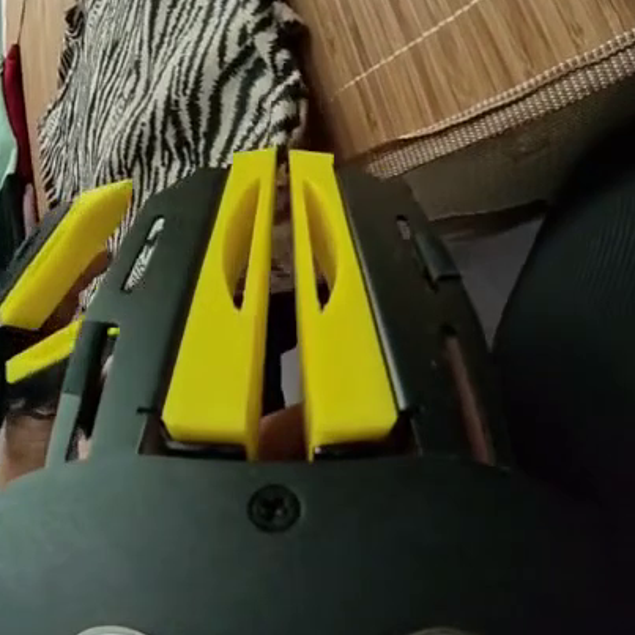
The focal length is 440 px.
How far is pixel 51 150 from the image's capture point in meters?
0.515

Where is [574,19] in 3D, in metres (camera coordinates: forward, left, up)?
(0.090, -0.074, 0.075)

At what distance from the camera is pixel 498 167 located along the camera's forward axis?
6.04 inches

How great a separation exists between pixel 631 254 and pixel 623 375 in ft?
0.121

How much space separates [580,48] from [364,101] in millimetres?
85

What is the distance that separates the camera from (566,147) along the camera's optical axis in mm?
136

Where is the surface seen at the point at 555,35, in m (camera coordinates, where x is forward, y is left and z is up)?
(0.096, -0.070, 0.074)

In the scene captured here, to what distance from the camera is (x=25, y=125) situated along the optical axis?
2.590ft

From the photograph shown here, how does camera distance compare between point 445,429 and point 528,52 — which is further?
point 528,52

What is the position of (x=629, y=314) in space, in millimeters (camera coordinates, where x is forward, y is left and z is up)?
(117, -94, -5)

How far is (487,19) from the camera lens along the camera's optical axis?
0.108 meters

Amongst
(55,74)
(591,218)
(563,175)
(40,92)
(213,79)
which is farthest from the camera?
(40,92)

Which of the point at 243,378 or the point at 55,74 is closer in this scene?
the point at 243,378

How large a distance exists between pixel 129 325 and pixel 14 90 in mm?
1078

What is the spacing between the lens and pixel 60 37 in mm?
469

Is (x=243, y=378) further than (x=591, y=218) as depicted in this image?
No

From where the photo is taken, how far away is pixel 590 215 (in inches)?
5.06

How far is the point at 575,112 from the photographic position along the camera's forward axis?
0.357ft

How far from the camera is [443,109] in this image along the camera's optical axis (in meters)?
0.132

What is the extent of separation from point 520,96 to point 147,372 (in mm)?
122

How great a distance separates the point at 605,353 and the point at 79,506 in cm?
14.2

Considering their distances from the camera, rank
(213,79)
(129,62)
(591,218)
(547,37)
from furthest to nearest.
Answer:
1. (129,62)
2. (213,79)
3. (591,218)
4. (547,37)

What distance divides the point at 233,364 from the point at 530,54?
0.116m
